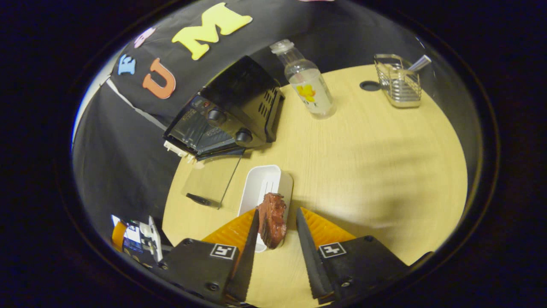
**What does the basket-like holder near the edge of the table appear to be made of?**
Metal, apparently wire

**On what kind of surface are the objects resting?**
The objects are resting on a light-coloured tabletop with a wood-like finish.

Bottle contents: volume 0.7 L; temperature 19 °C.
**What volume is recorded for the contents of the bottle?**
0.7 L

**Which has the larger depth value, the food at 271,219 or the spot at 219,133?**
The spot at 219,133

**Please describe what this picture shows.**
A wide-angle view shows two gripper fingers with orange parts near a reddish-brown item in a white tray, on a table that also holds a black toaster oven, a bottle and a metal basket, with colourful letters on a dark backdrop.

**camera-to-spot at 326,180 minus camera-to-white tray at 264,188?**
-2.0 inches

